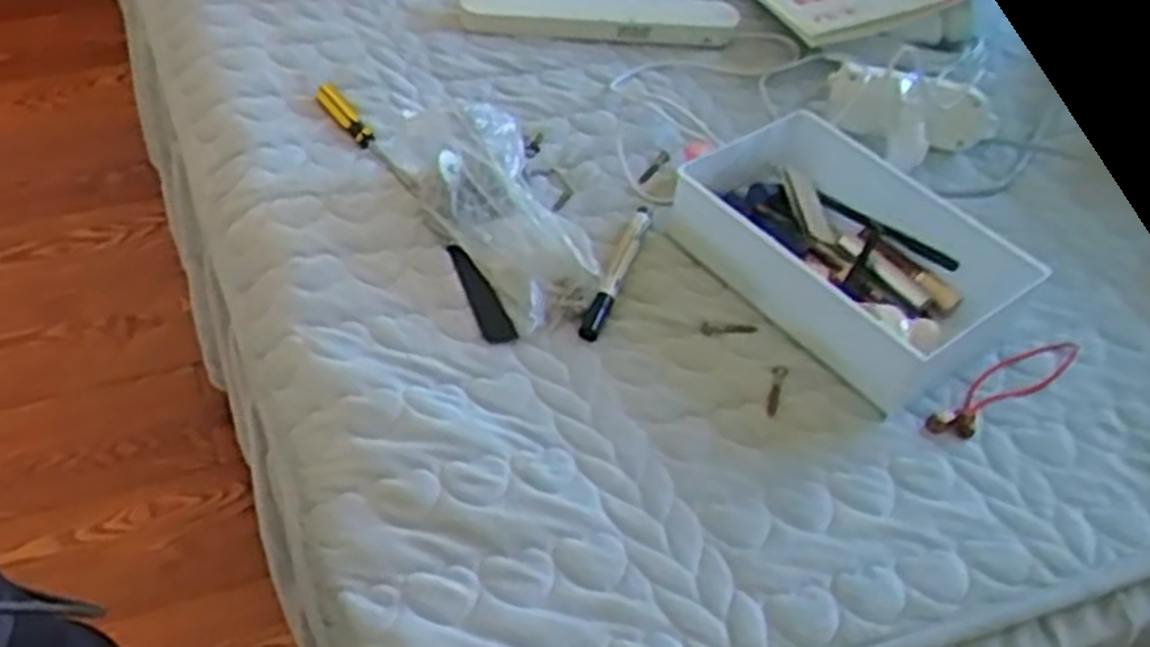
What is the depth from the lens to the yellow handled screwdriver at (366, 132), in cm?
78.3
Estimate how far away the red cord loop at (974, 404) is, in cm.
68.4
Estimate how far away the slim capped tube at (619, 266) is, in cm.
71.8
